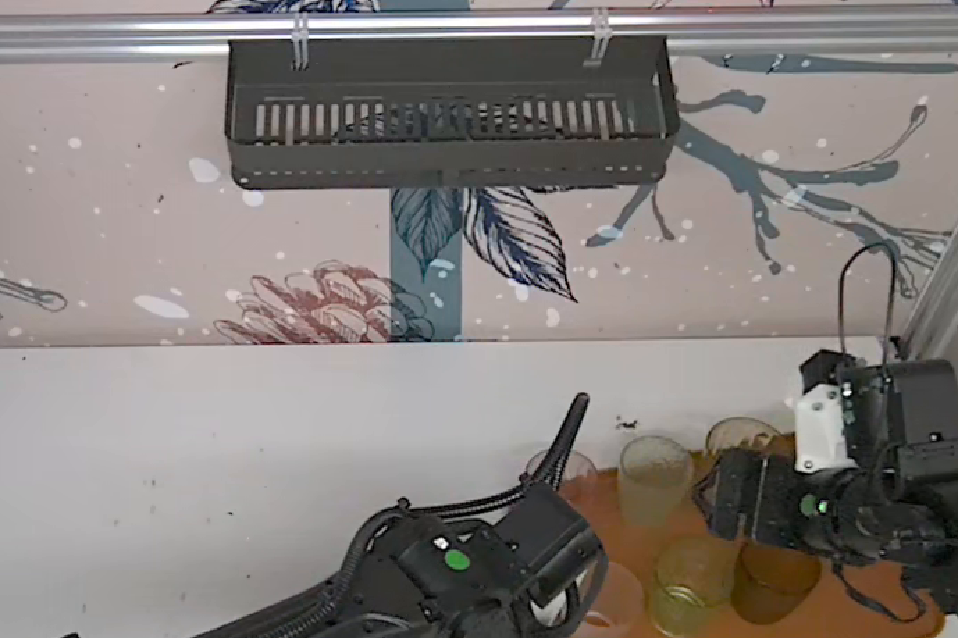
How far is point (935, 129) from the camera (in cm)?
104.8
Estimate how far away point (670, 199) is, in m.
1.122
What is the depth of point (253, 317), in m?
1.239
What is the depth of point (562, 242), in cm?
116.6
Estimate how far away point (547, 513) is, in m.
0.652
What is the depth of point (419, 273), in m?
1.195
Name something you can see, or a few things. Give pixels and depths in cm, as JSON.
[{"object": "pale green textured glass", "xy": [654, 471], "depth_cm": 105.8}, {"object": "bright green clear glass", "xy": [691, 585], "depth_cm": 99.9}]
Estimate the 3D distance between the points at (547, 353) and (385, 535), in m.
0.668
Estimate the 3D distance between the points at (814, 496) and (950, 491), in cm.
13.1
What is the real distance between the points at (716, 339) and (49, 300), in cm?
82.2
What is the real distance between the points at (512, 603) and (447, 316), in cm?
68.6
